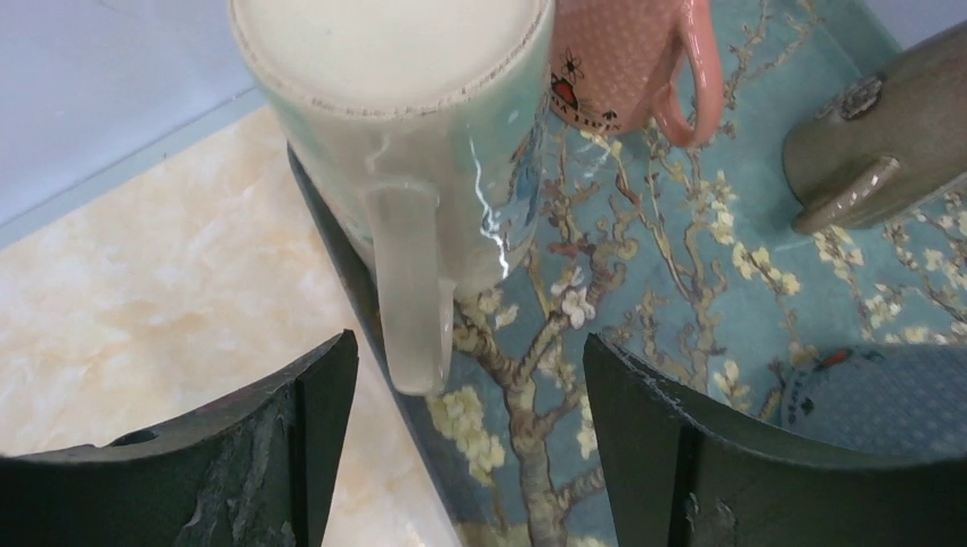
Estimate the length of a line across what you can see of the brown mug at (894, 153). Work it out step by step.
Real span ≈ 5.8 cm
Edge pixels: (859, 81), (918, 202)
Span in pixels = √((918 - 859)² + (202 - 81)²) = 135 px
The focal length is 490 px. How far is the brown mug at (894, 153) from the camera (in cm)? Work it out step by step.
Depth = focal length × real span / span in pixels = 490 × 5.8 / 135 = 21.1 cm
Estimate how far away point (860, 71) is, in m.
0.27
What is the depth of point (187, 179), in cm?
24.9
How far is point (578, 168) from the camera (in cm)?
24.9
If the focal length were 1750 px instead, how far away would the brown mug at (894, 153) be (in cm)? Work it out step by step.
Depth = focal length × real span / span in pixels = 1750 × 5.8 / 135 = 75.2 cm
